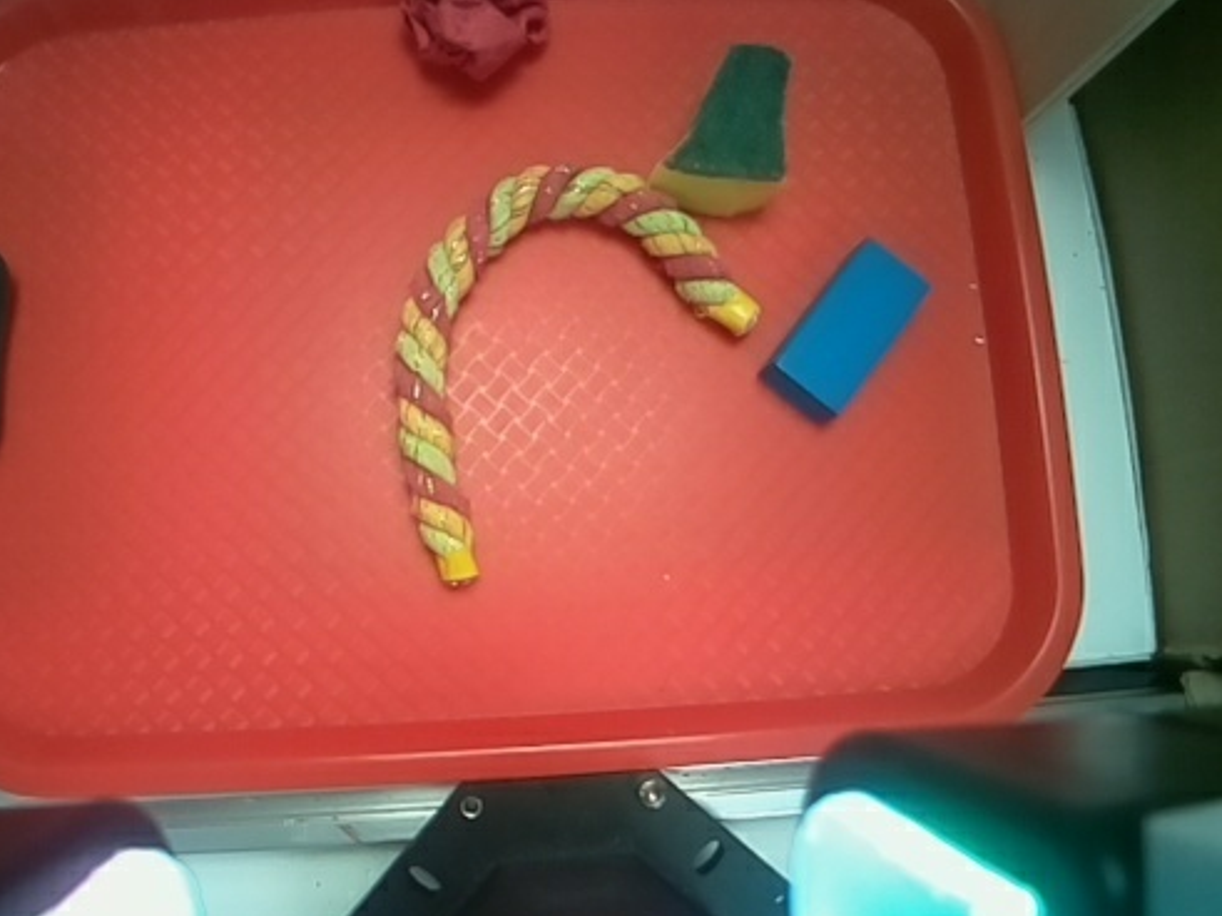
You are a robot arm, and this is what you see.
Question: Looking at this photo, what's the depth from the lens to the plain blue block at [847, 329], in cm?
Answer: roughly 28.1 cm

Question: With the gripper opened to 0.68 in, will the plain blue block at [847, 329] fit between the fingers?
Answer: no

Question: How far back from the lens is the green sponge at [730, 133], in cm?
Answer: roughly 27.1 cm

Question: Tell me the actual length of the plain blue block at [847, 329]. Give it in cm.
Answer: roughly 6.5 cm

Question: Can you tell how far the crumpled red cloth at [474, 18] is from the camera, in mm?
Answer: roughly 268 mm

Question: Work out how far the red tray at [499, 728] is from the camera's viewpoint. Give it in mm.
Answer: roughly 279 mm

